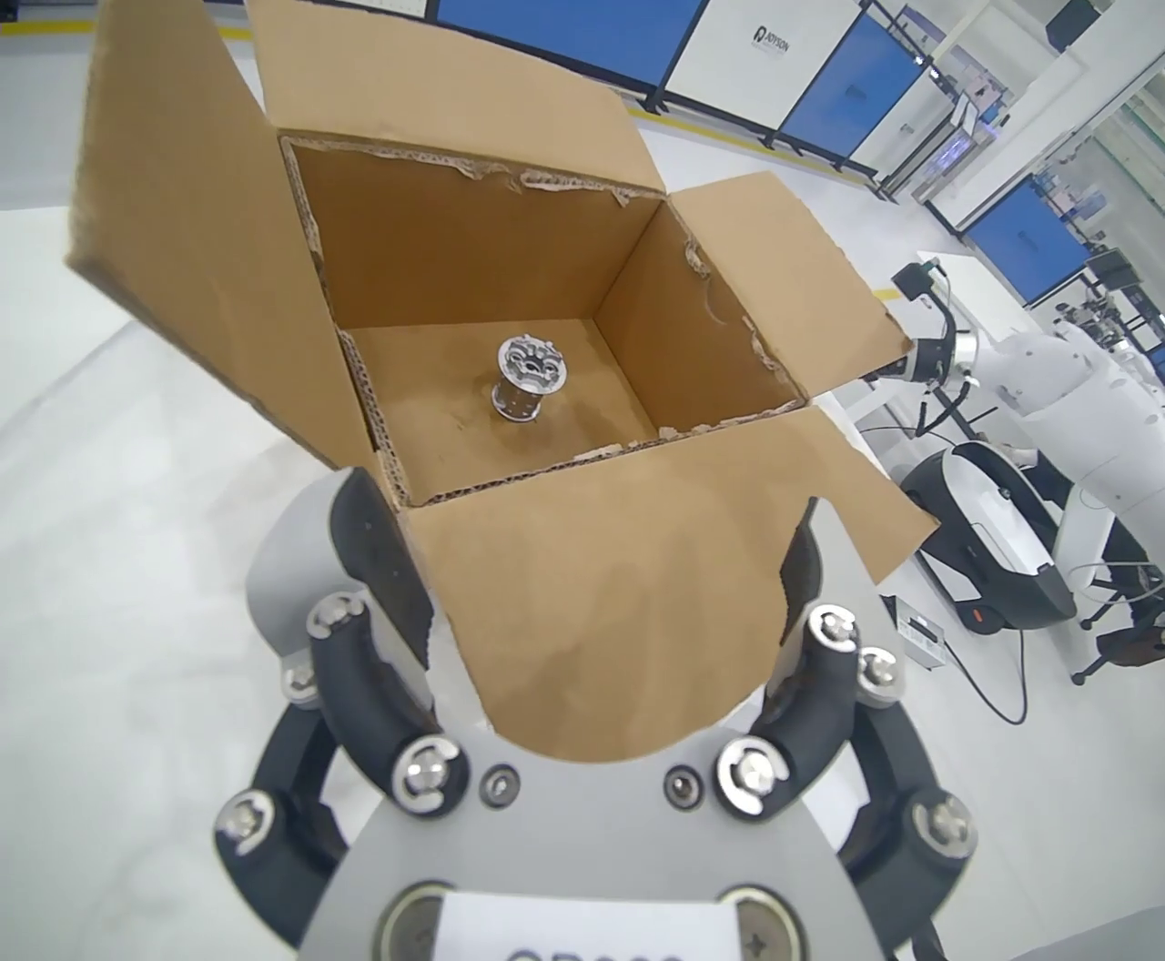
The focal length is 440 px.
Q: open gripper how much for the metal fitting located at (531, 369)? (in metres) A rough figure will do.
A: ~0.05 metres
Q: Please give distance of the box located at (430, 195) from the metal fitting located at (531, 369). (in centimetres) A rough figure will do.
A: ~14 centimetres
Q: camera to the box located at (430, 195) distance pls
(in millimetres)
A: ~293 millimetres
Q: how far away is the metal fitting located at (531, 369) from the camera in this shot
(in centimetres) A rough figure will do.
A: ~35 centimetres
